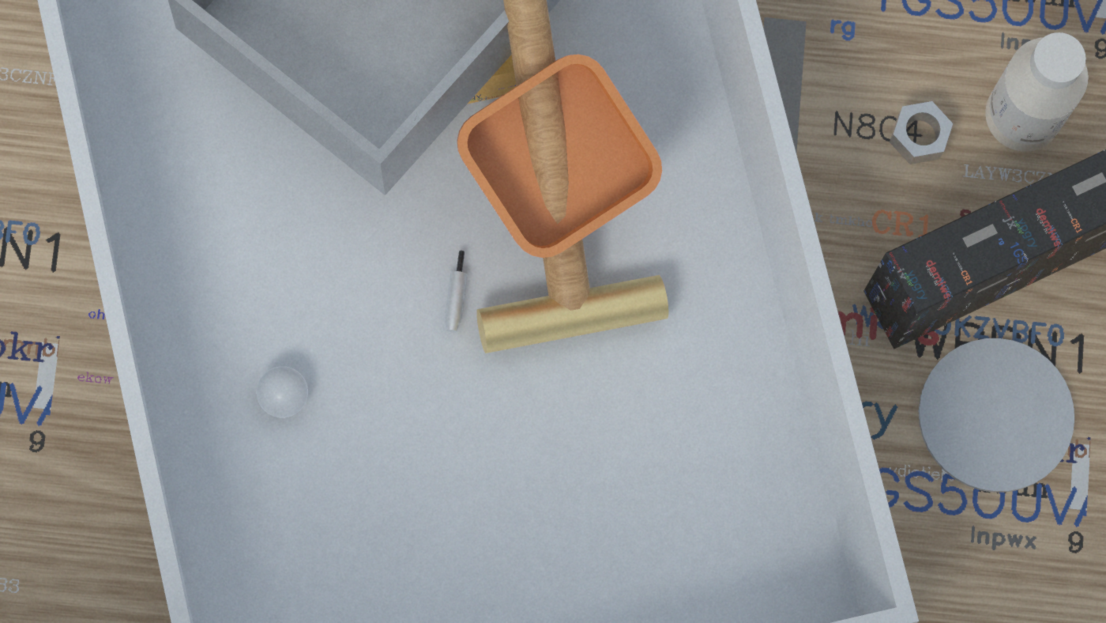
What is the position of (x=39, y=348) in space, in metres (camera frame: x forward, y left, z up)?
(2.068, 0.303, -0.022)

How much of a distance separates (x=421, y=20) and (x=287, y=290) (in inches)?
7.01

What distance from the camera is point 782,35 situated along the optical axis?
2139 mm

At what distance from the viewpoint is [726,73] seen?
82.95 inches

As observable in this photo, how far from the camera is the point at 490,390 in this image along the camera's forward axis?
207.4 cm

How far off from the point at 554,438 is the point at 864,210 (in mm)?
235

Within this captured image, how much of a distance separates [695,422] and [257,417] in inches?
10.17

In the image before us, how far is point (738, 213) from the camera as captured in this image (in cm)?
210.7

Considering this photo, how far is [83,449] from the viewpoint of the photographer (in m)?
2.055

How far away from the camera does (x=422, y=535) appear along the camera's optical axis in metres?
2.051

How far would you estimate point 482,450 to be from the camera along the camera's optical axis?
2.065m

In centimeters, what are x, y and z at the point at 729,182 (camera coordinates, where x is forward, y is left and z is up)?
(211.2, -10.6, 7.8)

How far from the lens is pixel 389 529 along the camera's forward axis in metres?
2.051

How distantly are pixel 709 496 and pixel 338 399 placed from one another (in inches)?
8.88

